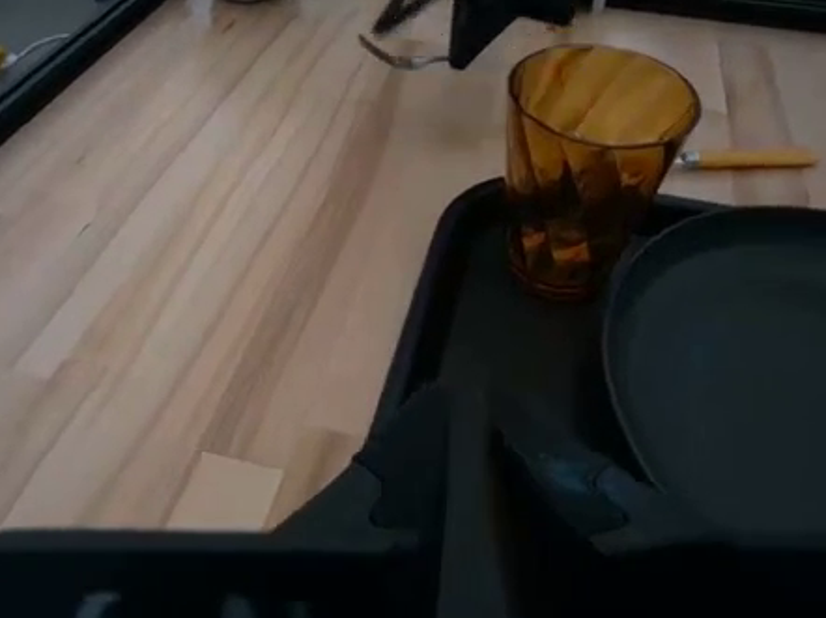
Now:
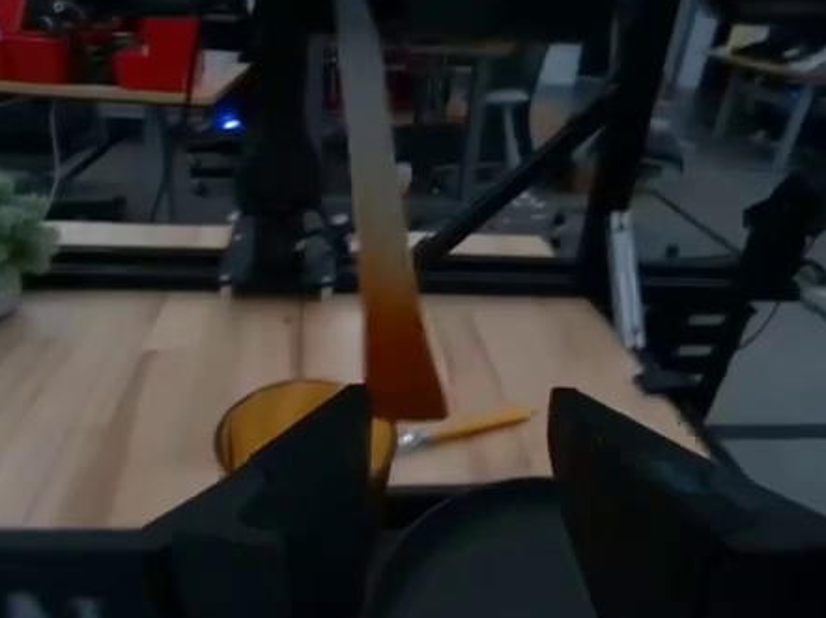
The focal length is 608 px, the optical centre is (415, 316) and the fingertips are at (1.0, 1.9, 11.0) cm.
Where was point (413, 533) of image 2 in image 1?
[656, 244]
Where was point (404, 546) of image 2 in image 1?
[644, 256]
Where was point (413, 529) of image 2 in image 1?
[658, 239]
